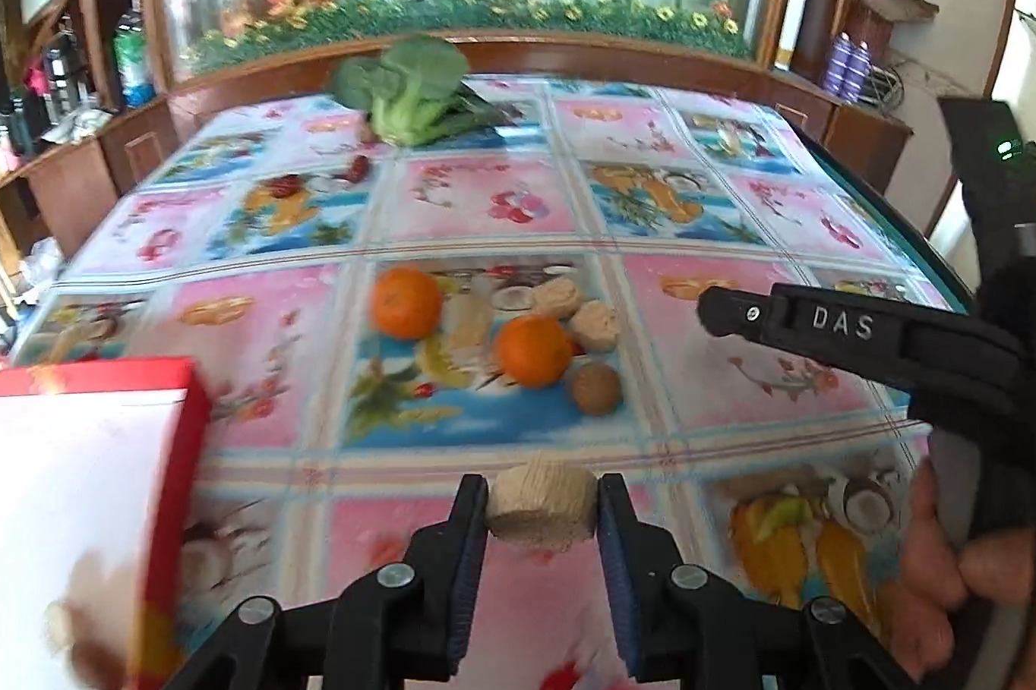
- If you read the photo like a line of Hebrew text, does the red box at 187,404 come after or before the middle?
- after
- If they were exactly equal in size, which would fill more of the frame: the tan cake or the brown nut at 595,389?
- the tan cake
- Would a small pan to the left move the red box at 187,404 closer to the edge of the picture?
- no
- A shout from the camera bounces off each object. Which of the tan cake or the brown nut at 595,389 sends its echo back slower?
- the brown nut
